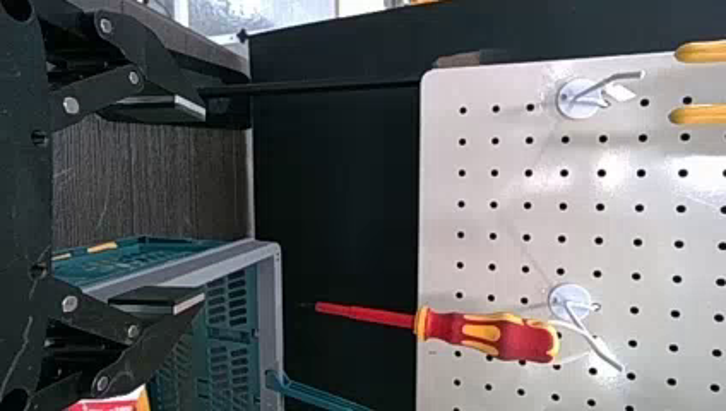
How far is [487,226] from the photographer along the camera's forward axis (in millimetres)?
341

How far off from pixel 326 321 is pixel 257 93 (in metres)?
0.30

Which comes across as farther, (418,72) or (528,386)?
(418,72)

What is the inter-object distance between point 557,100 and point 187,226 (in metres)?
0.41

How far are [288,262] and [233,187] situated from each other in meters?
0.13

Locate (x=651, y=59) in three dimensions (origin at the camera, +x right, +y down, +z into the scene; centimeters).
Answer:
(23.5, -11.8, 29.9)

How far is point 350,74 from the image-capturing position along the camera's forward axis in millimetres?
469

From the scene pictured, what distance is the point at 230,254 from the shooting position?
272mm

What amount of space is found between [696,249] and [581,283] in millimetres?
89

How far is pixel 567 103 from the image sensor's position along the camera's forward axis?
1.035 ft

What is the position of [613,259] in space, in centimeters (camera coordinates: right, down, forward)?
(21.3, 4.7, 31.3)

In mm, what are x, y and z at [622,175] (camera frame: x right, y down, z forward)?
(218, -24, 309)

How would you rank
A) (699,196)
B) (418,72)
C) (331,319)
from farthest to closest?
(331,319)
(418,72)
(699,196)

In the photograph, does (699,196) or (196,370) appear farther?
(196,370)

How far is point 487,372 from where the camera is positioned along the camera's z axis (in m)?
0.34

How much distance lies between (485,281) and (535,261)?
0.05 metres

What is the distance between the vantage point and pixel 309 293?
50.5cm

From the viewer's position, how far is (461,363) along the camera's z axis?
35.1 centimetres

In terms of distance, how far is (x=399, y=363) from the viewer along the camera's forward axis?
46.0 cm

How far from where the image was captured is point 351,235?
0.47 metres

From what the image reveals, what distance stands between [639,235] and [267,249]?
0.31 meters

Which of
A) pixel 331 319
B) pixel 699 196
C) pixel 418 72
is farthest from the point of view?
pixel 331 319

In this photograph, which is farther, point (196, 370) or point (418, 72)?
point (418, 72)
